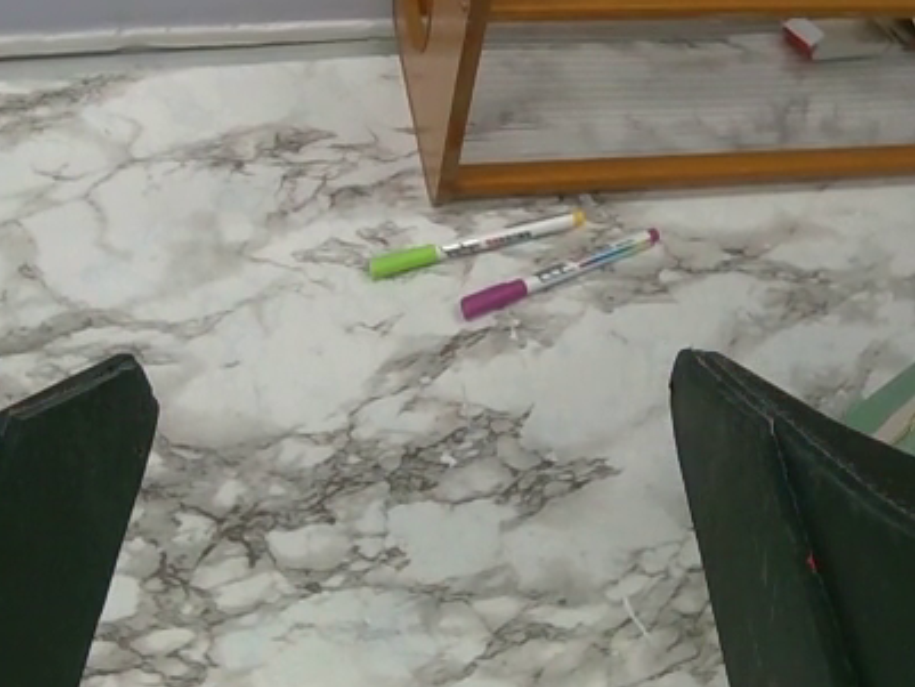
<question>What is the separation between the fingertips and the green pen (mm)? Format: JSON</question>
<answer>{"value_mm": 396}</answer>
<question>Would a move to the left bring the gripper in line with the pink pen at (x=555, y=272)? Format: JSON</question>
<answer>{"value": false}</answer>
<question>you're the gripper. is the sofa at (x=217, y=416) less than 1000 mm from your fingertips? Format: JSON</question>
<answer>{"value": null}</answer>
